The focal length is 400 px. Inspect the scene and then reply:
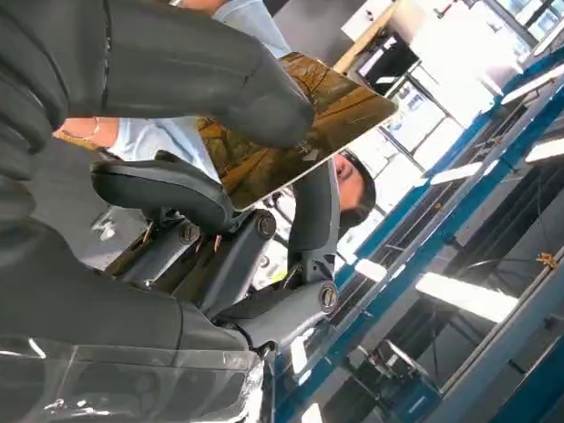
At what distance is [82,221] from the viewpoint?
3204mm

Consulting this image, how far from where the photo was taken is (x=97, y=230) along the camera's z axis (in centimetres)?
355.3

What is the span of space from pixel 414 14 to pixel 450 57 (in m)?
2.201

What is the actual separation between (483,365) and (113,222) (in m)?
3.204

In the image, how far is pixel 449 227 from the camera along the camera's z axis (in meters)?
4.157

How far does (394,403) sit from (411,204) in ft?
10.904

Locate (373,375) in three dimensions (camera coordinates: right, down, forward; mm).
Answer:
(526, 942, 2224)

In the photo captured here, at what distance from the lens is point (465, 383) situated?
217.4cm

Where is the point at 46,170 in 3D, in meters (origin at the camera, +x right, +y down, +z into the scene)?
(-1.348, -0.232, 2.328)

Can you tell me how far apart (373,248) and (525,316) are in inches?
117.12

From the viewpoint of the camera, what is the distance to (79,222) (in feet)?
10.434

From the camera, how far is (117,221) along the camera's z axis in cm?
365.2

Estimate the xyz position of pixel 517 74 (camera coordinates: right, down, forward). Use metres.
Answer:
(2.957, -1.726, 4.766)

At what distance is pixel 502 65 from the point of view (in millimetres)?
4763

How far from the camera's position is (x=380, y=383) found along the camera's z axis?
2.173 meters

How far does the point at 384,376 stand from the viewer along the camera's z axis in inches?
85.81
